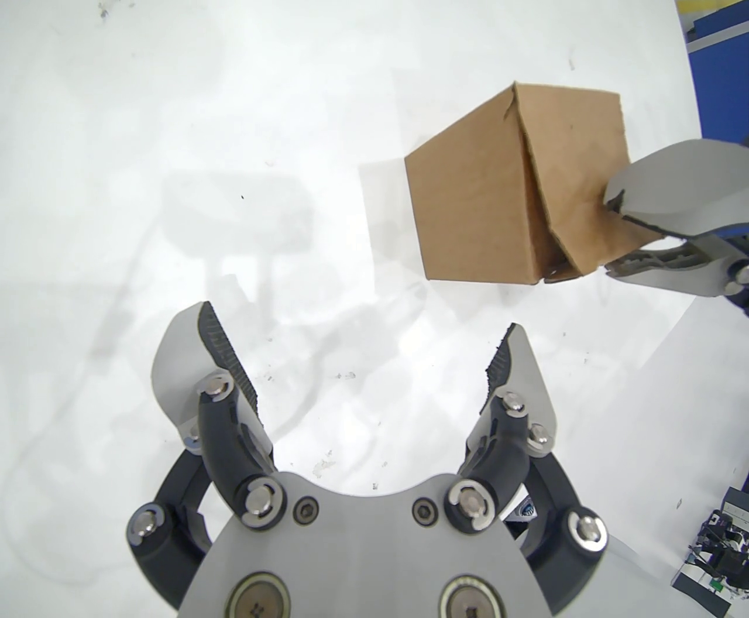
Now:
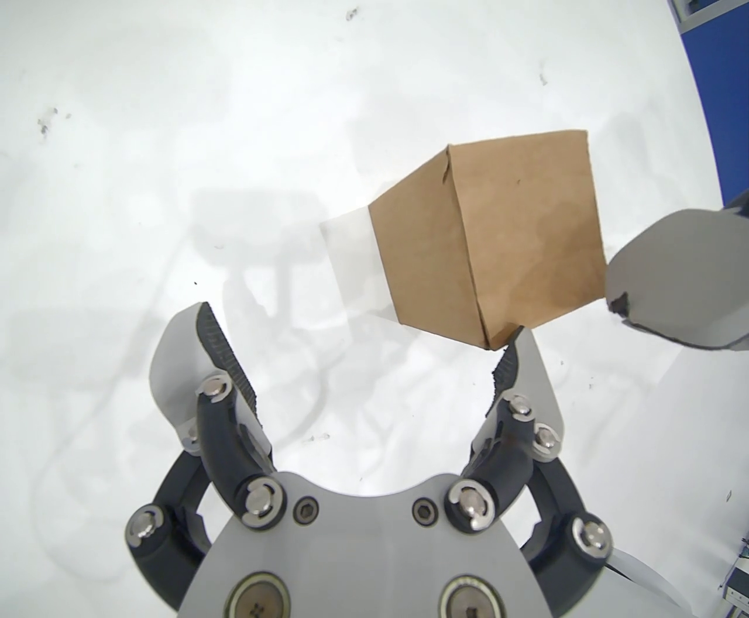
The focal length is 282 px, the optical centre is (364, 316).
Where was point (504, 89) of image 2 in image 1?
[539, 66]
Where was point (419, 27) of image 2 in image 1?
out of view
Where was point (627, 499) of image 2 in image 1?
[604, 477]
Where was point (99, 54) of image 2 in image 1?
out of view
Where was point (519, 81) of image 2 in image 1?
[552, 61]
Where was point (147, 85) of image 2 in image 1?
out of view
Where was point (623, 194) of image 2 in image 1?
hidden
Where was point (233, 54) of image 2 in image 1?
out of view
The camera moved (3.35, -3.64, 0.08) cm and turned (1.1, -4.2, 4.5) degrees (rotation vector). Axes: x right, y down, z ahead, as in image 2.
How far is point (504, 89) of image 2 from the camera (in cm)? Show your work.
Match in image 1: (539, 66)
Lens distortion: too large to triangulate
Estimated depth: about 19.7 cm
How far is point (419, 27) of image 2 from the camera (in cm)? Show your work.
Match in image 1: out of view, so can't triangulate
Estimated depth: about 17.1 cm
